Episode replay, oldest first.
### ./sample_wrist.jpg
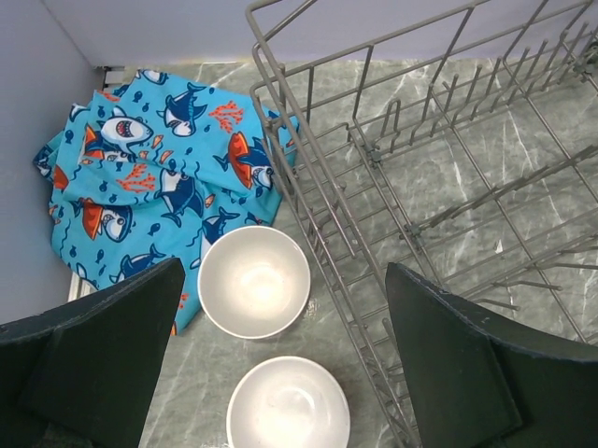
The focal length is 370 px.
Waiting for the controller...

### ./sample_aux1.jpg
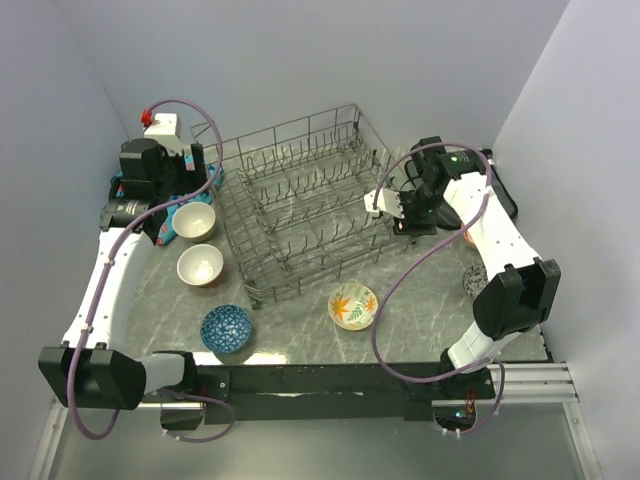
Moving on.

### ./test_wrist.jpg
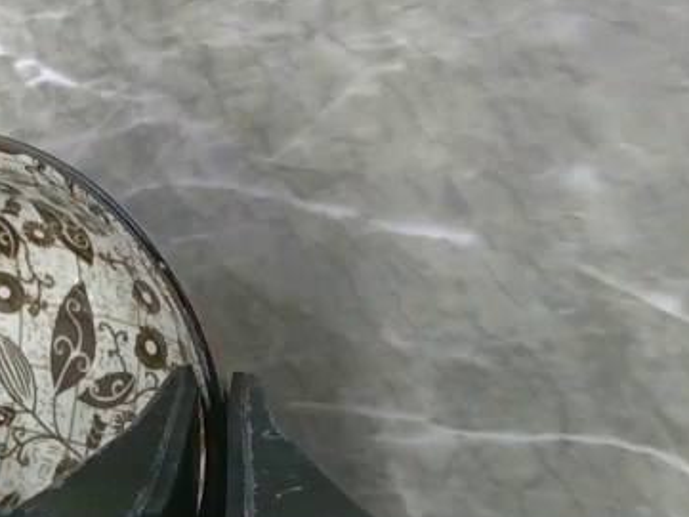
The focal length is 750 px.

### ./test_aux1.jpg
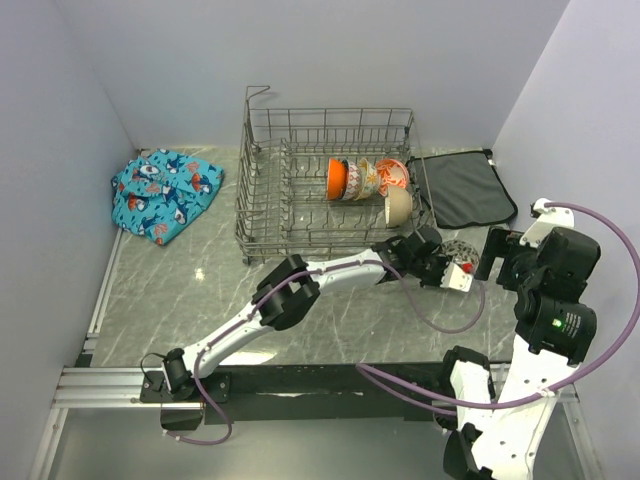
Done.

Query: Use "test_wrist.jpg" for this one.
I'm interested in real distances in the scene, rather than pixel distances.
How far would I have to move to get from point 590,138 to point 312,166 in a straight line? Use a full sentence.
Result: The segment joining point 590,138 and point 312,166 has a length of 65 mm.
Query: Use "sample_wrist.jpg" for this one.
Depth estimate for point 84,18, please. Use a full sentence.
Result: Point 84,18 is at a depth of 474 mm.
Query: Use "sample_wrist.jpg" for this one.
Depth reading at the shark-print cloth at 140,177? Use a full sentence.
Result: The camera is separated from the shark-print cloth at 140,177 by 437 mm.
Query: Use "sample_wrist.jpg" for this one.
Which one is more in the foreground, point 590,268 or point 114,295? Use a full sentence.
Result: Out of point 590,268 and point 114,295, closest to the camera is point 114,295.
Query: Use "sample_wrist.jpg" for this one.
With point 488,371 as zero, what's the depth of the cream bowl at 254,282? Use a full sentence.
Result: The cream bowl at 254,282 is more remote from the camera than point 488,371 by 356 mm.
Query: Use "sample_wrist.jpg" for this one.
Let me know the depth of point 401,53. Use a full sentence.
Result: The range from the camera to point 401,53 is 521 mm.
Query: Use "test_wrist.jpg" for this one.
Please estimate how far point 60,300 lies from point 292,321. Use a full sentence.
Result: The distance of point 60,300 from point 292,321 is about 56 mm.
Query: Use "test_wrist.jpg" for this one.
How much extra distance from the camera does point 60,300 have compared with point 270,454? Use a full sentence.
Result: The distance from the camera to point 60,300 minus the distance to point 270,454 comes out to 72 mm.
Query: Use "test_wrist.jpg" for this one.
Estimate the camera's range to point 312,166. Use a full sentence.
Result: The camera sees point 312,166 at a depth of 191 mm.
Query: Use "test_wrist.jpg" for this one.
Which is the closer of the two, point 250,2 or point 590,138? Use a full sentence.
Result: Comparing point 250,2 and point 590,138, the smaller distance from the camera belongs to point 590,138.
